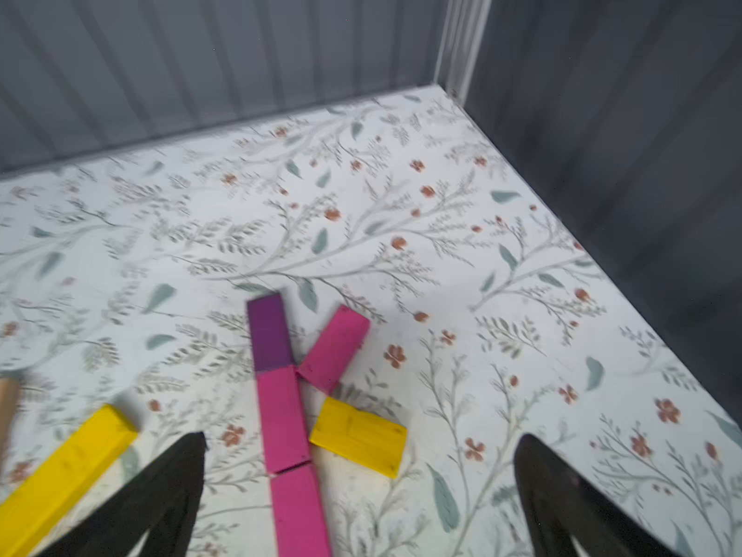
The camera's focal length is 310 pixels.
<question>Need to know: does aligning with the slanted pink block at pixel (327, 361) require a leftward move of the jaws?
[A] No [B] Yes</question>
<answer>B</answer>
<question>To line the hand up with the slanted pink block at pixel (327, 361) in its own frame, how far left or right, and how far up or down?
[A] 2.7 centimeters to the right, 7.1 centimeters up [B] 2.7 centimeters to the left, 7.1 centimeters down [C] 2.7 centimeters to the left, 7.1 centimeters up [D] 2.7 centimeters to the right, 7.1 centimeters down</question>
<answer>B</answer>
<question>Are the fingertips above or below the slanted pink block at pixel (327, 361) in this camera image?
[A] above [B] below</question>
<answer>B</answer>
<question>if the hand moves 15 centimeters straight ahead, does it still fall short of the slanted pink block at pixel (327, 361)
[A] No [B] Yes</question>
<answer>A</answer>
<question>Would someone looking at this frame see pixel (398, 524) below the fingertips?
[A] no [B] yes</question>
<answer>B</answer>
